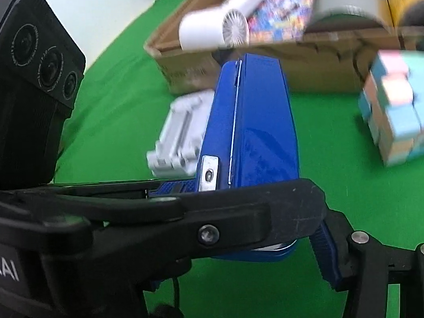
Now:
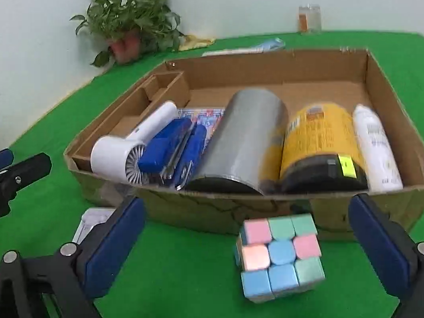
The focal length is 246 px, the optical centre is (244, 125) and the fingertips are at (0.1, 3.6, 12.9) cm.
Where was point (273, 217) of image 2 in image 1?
[403, 52]
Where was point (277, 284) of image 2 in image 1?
out of view
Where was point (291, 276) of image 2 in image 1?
out of view
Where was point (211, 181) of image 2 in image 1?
[335, 20]
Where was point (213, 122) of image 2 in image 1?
out of view
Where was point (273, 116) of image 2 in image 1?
out of view
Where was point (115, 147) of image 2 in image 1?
[208, 17]
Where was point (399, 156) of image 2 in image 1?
out of view
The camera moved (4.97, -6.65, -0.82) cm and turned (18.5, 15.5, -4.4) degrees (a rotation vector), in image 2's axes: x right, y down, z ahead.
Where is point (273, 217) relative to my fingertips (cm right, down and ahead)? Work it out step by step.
In image 1: (403, 52)
Lens distortion: too large to triangulate
Depth by eye ~ 21.0 cm
Right of the camera ~ 2.6 cm
Down from the camera ~ 8.3 cm
From the fingertips = (right, down, depth) - fingertips = (2.6, 8.3, 21.0) - (0.1, 3.6, 12.9) = (2.5, 4.7, 8.1) cm
Would closing now pinch that exact spot? no
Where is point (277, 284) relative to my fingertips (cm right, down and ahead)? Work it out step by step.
In image 1: out of view, so can't triangulate
Depth by eye ~ 14.6 cm
Right of the camera ~ 2.3 cm
Down from the camera ~ 11.2 cm
From the fingertips = (right, down, depth) - fingertips = (2.3, 11.2, 14.6) - (0.1, 3.6, 12.9) = (2.2, 7.6, 1.7) cm
Would closing now pinch that exact spot? no
